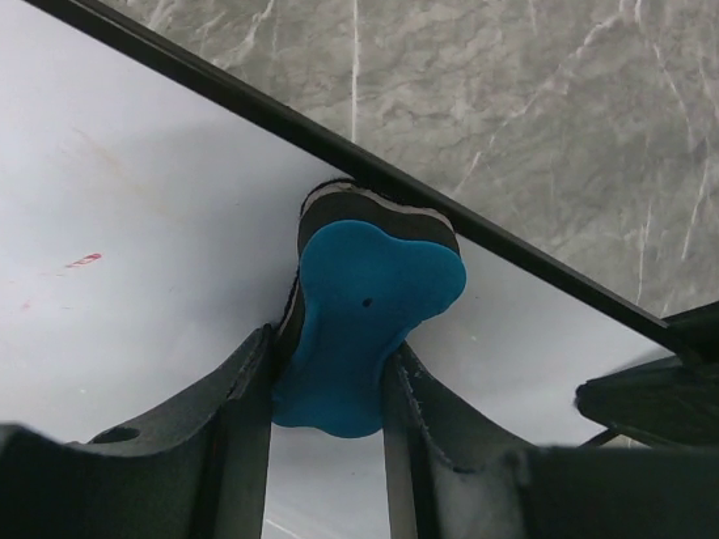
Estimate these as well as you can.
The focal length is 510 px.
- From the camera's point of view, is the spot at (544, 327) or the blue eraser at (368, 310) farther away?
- Farther: the spot at (544, 327)
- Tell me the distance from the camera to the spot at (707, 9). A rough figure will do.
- Looks like 39 cm.
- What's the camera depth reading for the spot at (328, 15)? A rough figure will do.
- 28 cm.
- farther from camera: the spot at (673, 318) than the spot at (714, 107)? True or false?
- False
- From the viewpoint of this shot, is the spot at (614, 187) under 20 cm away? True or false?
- False
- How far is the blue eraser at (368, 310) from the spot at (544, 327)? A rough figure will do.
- They're about 6 cm apart.
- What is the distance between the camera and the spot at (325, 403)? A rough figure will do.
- Roughly 13 cm from the viewpoint.
